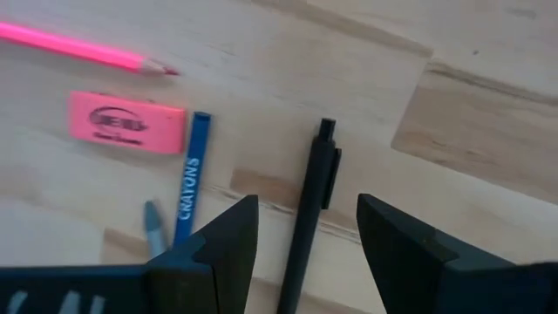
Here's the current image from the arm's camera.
(1) Would shifting the gripper to the right, as the camera sees it, shrink its sideways misalignment with the blue crayon @ (190, 178)?
Solution: no
(2) If rows were numbered upward starting from the bottom edge, which of the blue crayon @ (190, 178) or the pink eraser would be in a higher-numbered row?
Solution: the pink eraser
